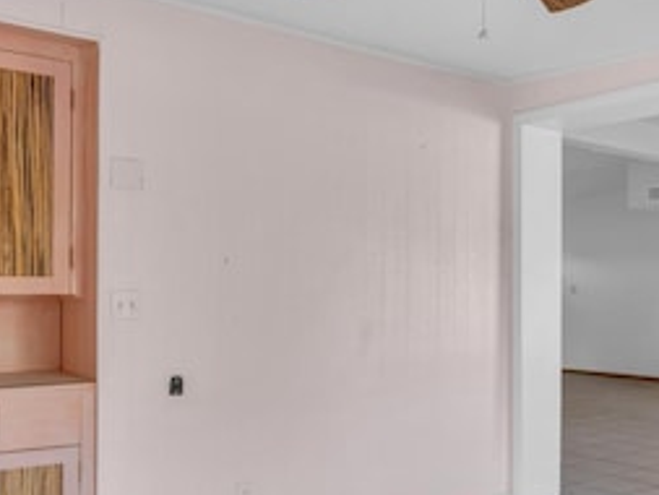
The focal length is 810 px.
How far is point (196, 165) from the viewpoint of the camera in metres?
3.70

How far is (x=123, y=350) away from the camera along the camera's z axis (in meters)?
3.49

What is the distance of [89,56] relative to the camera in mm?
3603

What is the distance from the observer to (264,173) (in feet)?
12.7

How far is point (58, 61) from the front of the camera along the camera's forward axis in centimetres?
362

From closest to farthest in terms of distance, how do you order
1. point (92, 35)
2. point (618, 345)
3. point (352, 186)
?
point (92, 35), point (352, 186), point (618, 345)

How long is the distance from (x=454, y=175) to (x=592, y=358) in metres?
7.88

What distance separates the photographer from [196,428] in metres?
3.64

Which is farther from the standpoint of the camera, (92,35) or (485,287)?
(485,287)

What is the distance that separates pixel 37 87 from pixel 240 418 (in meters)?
1.66

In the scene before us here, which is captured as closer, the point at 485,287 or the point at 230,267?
the point at 230,267

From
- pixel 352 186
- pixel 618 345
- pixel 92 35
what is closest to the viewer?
pixel 92 35

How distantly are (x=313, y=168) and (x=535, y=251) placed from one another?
1.57 meters

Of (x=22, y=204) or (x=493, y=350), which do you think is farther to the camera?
(x=493, y=350)

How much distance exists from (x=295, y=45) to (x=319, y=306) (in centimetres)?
126

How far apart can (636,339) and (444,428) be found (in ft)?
24.0

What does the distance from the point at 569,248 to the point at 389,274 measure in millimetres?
8373

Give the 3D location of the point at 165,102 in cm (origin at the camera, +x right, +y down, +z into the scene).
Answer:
(-68, -62, 364)

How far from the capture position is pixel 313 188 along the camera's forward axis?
401 centimetres

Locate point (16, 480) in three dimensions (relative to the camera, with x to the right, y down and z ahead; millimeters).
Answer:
(-1203, 920, 3298)

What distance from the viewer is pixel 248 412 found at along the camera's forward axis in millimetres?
3777

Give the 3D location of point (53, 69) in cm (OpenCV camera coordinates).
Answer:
(-113, -74, 361)

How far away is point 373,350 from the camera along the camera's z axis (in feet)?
13.7
